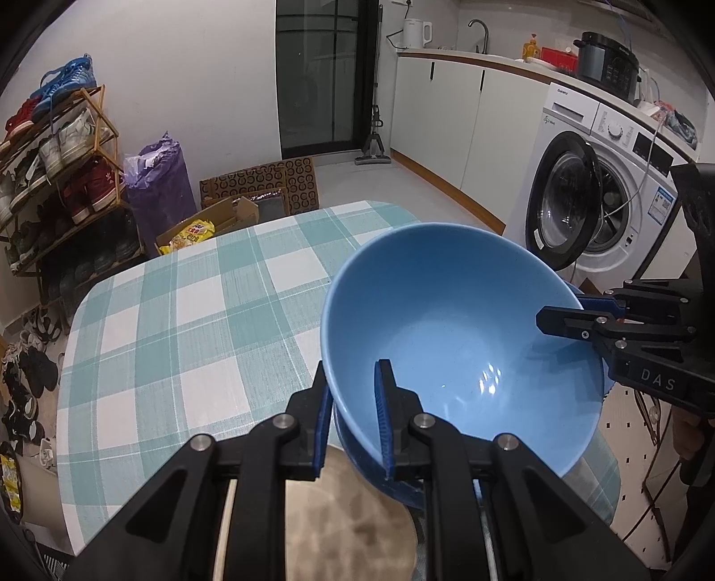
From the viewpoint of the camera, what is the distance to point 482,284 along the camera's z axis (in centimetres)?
18.9

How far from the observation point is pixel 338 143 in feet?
5.66

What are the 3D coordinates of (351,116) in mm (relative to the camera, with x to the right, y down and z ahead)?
(-26, -1258, 1615)

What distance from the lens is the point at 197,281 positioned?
1.212 feet

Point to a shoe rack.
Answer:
(58, 170)

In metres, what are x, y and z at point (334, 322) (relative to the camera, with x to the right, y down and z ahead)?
(-0.010, 0.012, 0.127)

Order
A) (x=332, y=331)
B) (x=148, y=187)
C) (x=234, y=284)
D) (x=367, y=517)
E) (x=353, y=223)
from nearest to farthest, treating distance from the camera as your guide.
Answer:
(x=332, y=331) → (x=367, y=517) → (x=234, y=284) → (x=353, y=223) → (x=148, y=187)

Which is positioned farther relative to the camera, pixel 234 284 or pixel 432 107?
pixel 432 107

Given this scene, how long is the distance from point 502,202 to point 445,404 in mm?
1297

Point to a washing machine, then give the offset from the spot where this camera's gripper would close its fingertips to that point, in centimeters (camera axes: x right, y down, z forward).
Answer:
(581,201), offset (80.5, -37.4, 55.5)

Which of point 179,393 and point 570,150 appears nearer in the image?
point 179,393

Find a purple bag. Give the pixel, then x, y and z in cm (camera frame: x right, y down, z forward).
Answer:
(157, 188), at (-58.3, -31.9, 60.4)

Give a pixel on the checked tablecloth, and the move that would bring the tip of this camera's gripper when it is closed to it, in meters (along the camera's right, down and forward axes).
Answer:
[201, 313], offset (-0.209, -0.013, 0.201)

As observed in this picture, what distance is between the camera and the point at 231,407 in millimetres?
251

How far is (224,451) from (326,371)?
5.0cm

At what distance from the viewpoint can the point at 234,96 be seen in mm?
750

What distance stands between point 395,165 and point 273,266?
174.1 centimetres

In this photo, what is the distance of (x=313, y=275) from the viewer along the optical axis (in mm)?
386

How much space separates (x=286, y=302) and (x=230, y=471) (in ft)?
0.98

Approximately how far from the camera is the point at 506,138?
3.182 ft

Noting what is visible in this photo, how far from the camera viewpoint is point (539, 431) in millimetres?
126

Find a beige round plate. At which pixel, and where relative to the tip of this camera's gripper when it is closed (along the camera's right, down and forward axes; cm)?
(349,514), offset (-0.5, 14.4, 4.4)

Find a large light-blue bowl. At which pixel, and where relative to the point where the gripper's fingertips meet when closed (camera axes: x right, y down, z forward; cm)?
[447, 313], offset (7.0, -2.2, 7.1)
